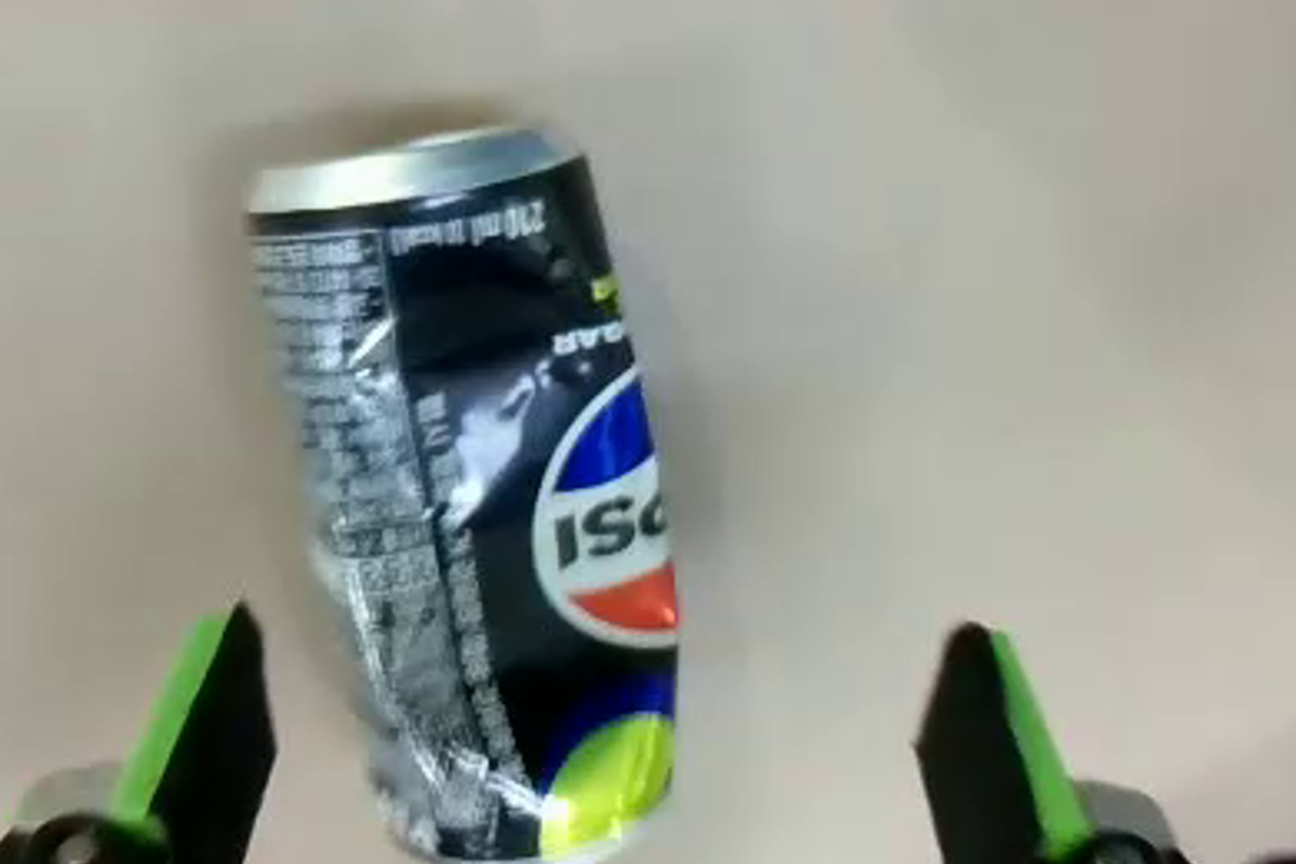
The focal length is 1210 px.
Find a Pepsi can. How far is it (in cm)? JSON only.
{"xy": [466, 493], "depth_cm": 16.9}
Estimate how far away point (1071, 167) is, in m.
0.221
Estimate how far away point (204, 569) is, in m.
0.212
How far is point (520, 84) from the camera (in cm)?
20.3
